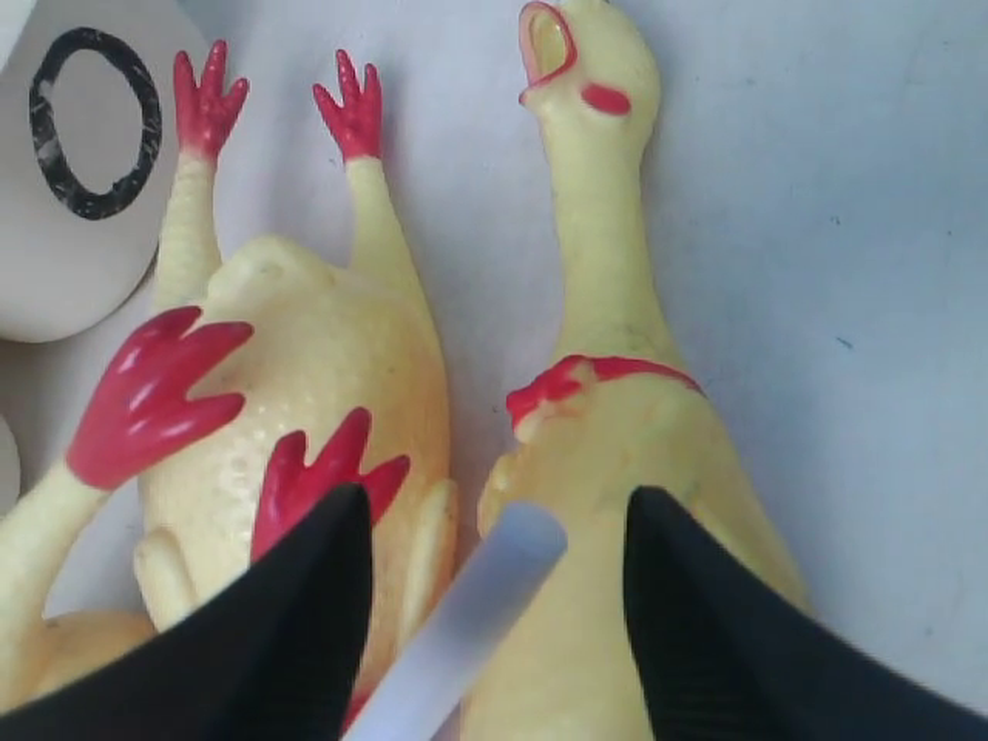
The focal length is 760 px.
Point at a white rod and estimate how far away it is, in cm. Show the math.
Location: (499, 579)
Edge pixels: (431, 615), (489, 657)
Size in the image = √((489 - 431)² + (657 - 615)²) = 72 px
Actual size ≈ 1.1 cm
Distance from the camera = focal length × actual size / size in the image = 760 × 1.1 / 72 = 11.6 cm
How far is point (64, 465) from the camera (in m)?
0.162
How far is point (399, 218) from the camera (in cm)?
28.8
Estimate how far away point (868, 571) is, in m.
0.201
